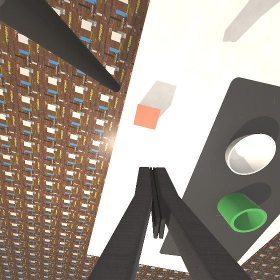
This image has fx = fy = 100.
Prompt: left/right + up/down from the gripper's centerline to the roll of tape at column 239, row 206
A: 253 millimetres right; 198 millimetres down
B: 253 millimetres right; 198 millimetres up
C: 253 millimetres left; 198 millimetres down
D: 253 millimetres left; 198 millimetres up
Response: A

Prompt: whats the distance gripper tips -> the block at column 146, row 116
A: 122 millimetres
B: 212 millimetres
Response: A

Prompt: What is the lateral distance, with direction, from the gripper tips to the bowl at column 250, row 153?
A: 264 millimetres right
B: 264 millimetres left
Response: A

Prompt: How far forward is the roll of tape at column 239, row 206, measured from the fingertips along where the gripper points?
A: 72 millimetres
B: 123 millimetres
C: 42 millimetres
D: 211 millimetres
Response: B

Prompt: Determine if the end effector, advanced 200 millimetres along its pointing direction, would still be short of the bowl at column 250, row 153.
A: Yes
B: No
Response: B

